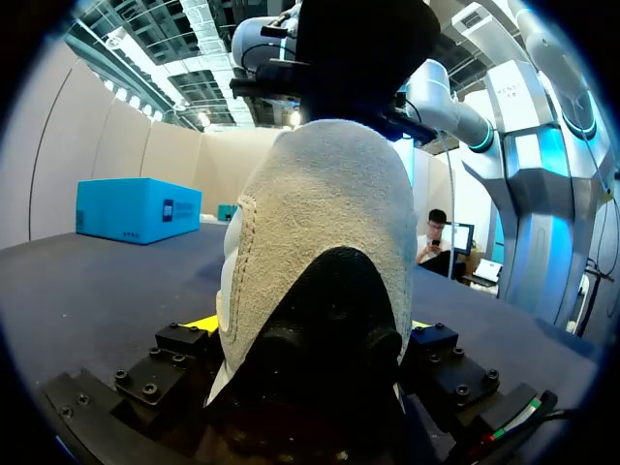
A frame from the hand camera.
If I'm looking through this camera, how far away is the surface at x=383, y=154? Approx. 6.6 centimetres.
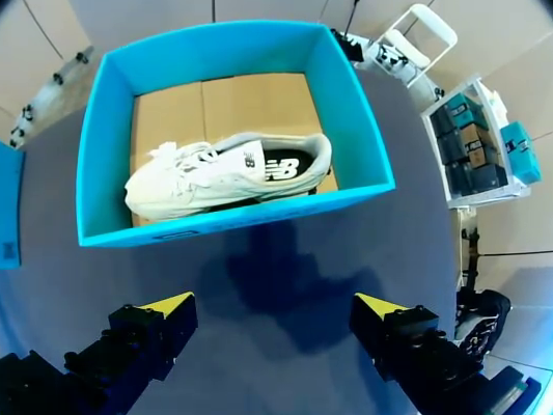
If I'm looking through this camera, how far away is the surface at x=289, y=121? Approx. 37.5 centimetres.
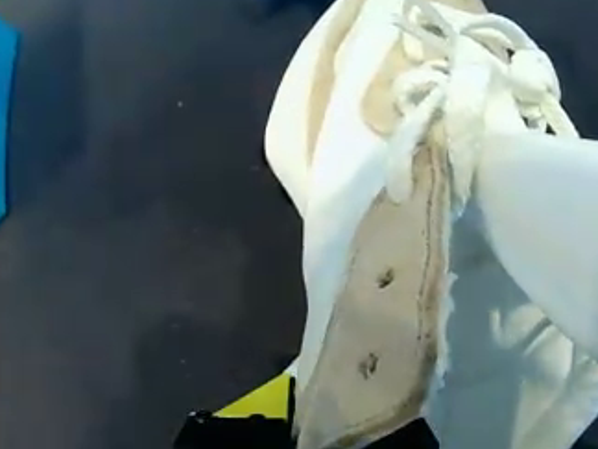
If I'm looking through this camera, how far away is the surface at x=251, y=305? Approx. 24.5 centimetres.
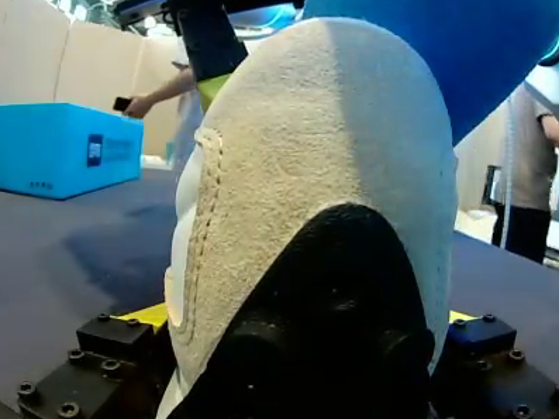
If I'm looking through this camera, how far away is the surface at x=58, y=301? Approx. 13.3 centimetres.
